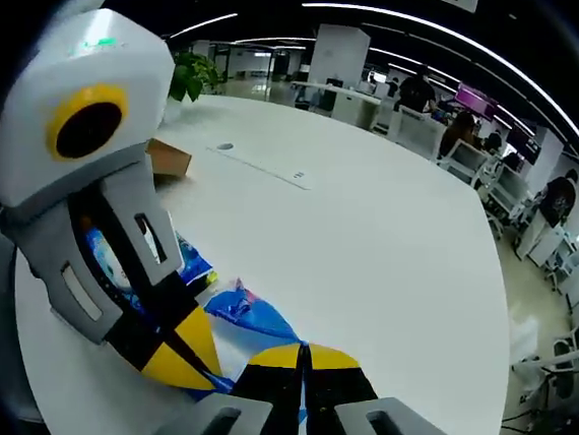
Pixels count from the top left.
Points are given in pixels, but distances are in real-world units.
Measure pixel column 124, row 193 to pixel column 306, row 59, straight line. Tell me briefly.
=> Estimated: 609 centimeters.
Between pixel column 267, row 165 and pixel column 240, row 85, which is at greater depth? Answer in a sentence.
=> It's pixel column 240, row 85.
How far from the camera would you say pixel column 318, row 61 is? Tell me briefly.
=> Depth: 426 centimeters.
